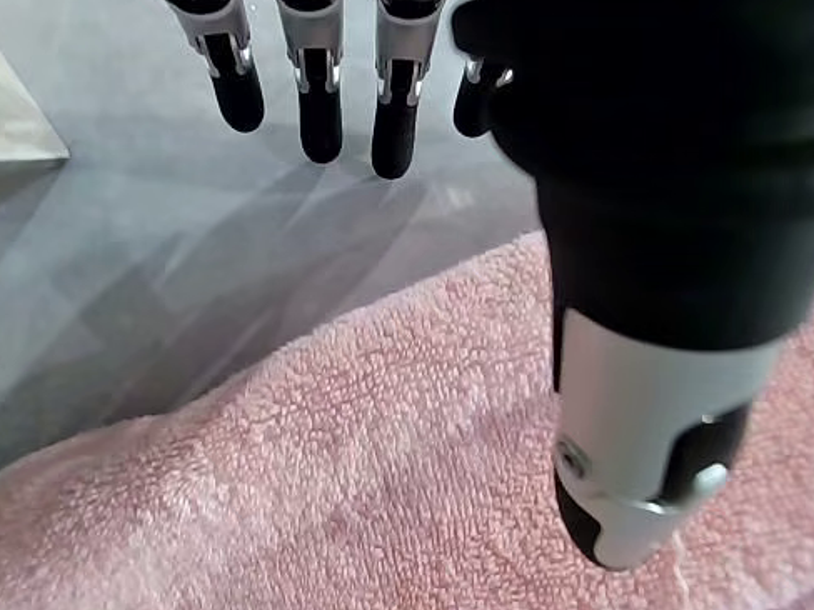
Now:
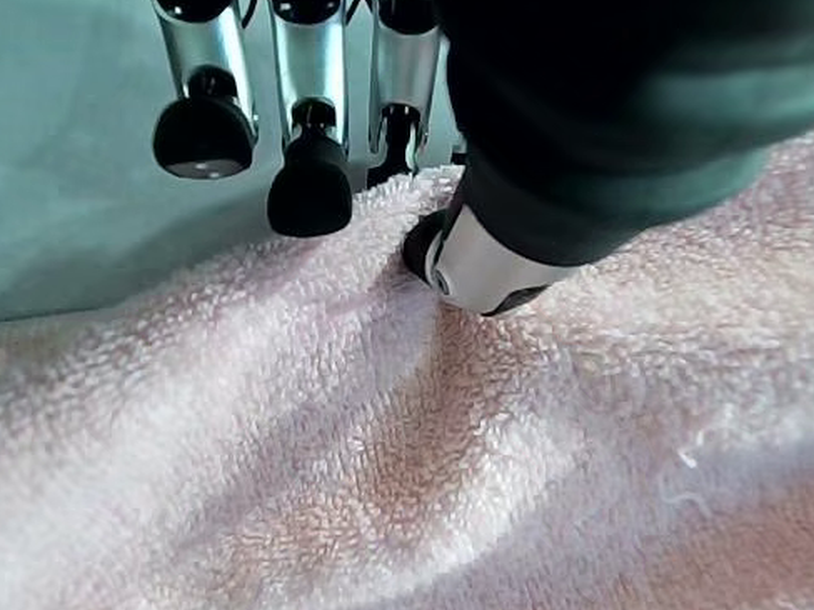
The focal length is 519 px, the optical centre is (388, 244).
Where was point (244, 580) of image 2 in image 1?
out of view
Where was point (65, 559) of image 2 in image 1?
out of view
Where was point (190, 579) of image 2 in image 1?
out of view
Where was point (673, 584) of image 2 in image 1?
out of view
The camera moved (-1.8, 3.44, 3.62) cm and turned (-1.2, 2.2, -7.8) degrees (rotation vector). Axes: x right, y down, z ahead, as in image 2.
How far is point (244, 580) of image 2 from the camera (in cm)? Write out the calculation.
Same point in image 1: out of view, so can't triangulate
Depth by eye: about 10.9 cm
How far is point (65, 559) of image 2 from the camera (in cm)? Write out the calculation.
Same point in image 1: out of view, so can't triangulate
Depth by eye: about 11.2 cm
